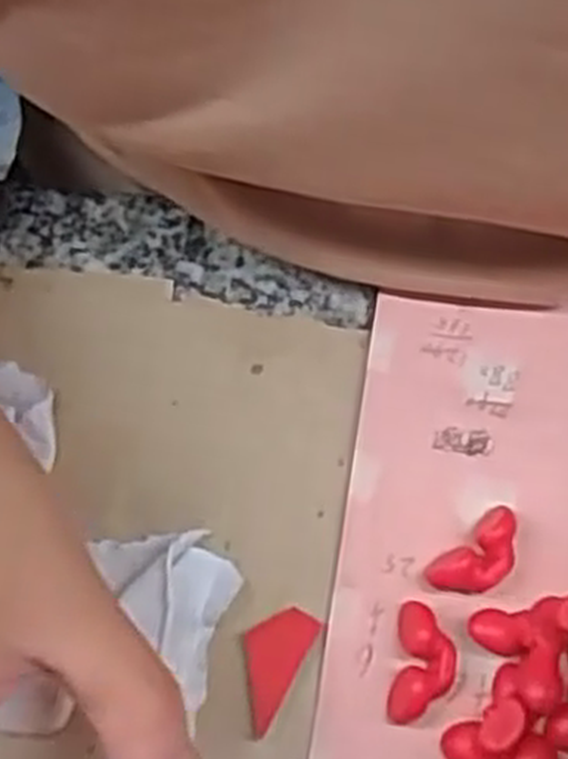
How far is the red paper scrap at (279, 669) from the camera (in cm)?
31.0
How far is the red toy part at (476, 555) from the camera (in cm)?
31.8
